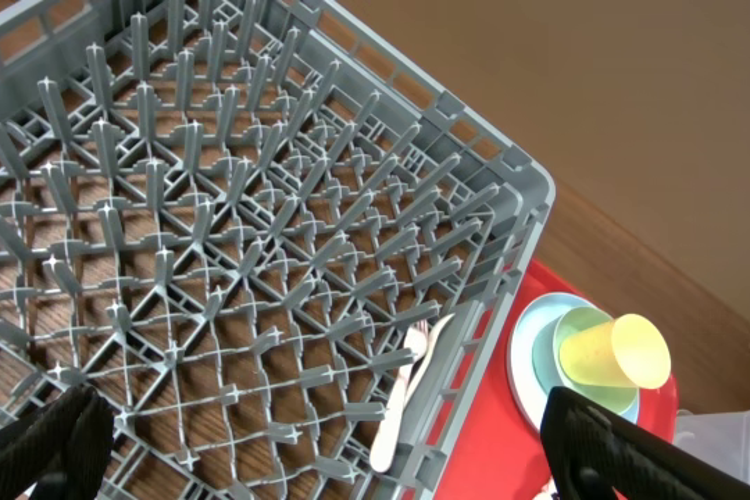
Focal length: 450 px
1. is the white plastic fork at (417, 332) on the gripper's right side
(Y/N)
Y
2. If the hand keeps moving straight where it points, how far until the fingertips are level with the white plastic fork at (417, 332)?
about 11.7 inches
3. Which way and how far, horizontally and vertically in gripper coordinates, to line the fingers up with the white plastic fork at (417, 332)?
3.5 inches right / 7.8 inches down
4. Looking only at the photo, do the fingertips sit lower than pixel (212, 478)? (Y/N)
N
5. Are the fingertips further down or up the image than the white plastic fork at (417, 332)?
down
